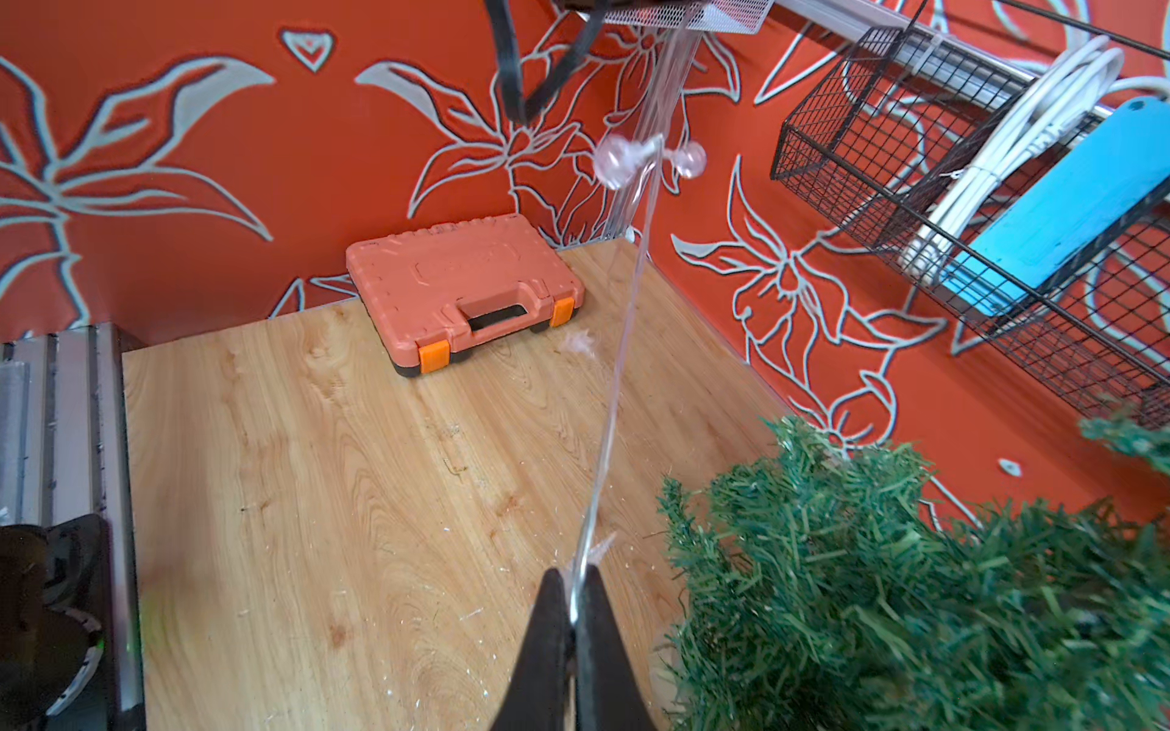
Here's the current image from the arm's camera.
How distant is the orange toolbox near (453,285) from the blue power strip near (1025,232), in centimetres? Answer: roughly 53.8 centimetres
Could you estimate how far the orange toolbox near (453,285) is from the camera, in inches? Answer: roughly 20.6 inches
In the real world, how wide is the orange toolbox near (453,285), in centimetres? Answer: roughly 26.4 centimetres
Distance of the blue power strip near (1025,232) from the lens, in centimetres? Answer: roughly 30.7 centimetres
